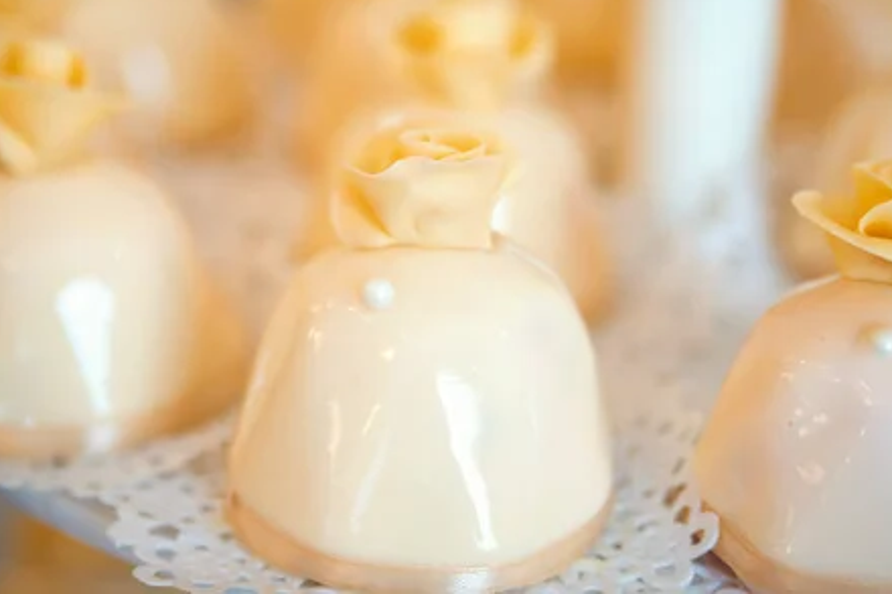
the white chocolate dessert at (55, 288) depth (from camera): 38.4 cm
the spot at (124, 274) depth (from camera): 38.9 cm
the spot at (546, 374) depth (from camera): 35.3 cm
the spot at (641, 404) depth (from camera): 39.8 cm
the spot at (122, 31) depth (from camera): 50.6 cm
